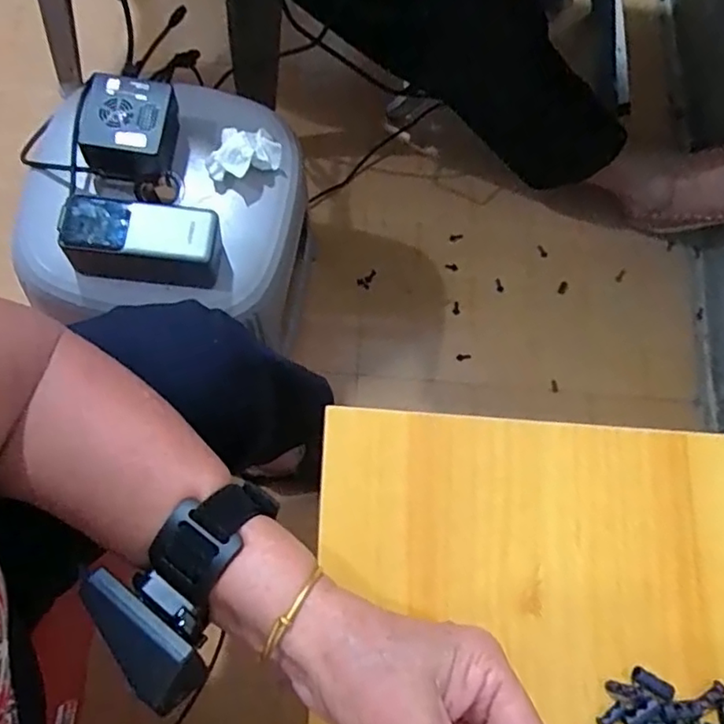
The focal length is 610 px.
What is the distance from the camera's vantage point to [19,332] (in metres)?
0.27

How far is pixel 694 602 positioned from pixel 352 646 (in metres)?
0.19

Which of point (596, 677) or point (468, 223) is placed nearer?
point (596, 677)

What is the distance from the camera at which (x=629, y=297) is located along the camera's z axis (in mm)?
915

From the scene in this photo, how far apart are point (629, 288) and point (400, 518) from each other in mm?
734

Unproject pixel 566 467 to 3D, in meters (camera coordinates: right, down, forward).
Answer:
(0.106, 0.056, 0.332)

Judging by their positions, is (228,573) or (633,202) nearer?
(228,573)

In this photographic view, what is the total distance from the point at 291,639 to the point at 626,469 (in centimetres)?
19.9

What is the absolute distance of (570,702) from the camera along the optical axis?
29.8cm

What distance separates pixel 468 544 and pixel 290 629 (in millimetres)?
108

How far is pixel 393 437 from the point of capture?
0.32 m

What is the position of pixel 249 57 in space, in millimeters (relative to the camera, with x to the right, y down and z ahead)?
(-147, -392, 777)

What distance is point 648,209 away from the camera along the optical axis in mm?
886

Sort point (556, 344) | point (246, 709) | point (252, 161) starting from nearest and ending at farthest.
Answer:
point (252, 161) → point (246, 709) → point (556, 344)

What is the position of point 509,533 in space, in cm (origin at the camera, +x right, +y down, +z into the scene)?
(7.5, 8.9, 32.0)

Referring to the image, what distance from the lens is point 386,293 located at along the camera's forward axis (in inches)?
34.82

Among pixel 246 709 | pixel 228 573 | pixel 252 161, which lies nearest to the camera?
pixel 228 573

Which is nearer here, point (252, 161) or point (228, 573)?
point (228, 573)

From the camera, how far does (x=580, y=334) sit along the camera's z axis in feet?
2.88

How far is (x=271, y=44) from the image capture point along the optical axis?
2.480ft

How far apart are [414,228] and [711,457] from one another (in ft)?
2.07

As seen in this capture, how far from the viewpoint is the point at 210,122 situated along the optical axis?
56.2cm

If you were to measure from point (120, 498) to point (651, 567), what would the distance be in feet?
0.88
